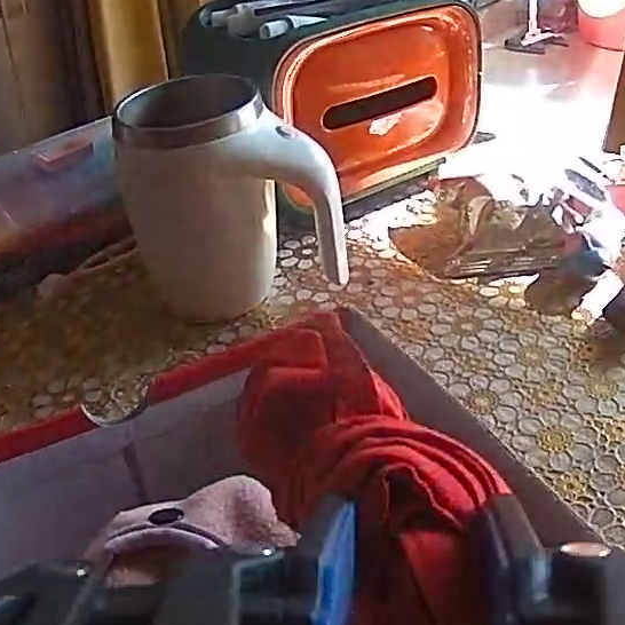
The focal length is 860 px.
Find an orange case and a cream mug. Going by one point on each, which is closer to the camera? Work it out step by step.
Orange case: at (387, 104), depth ~ 57.7 cm
Cream mug: at (204, 210), depth ~ 45.3 cm
Depths: 45.3 < 57.7
Closer to the camera: cream mug
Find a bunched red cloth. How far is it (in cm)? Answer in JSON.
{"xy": [409, 507], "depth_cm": 13.6}
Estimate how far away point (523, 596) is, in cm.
9.9
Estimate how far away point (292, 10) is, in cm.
53.3
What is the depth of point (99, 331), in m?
0.497
